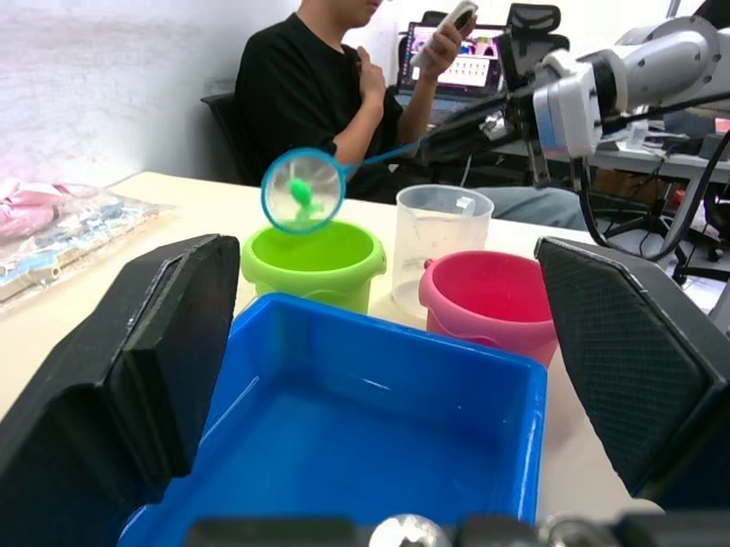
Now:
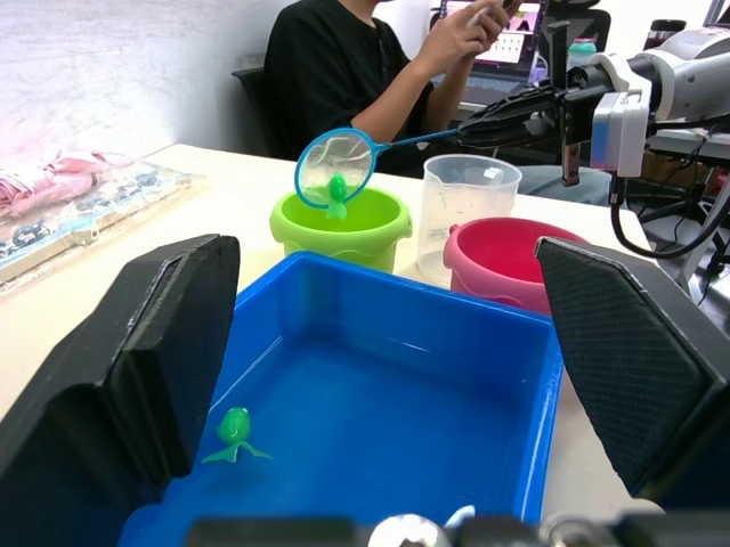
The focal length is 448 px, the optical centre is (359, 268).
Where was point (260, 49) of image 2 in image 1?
[230, 75]
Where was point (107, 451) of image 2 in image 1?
on the gripper
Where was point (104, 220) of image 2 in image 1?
[65, 257]
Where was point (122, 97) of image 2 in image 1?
[86, 126]
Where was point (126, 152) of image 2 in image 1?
[89, 182]
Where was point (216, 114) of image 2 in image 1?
[185, 141]
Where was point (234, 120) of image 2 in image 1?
[204, 146]
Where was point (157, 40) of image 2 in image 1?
[123, 68]
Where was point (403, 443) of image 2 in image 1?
[383, 496]
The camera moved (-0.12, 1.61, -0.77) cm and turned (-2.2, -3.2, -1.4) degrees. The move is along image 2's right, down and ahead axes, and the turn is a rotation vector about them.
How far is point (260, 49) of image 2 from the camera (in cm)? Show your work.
Match in image 1: (230, 75)
Lens distortion: small
With the camera's turn undone = (230, 75) rotated by (2.2, 3.2, 1.4) degrees = (260, 54)
Disparity in y = 54 - 49 = 5 px, too small to triangulate
Estimated depth ≈ 103.0 cm
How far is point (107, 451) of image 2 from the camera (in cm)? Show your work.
Match in image 1: it moves with the camera, so can't triangulate
Estimated depth ≈ 5.8 cm
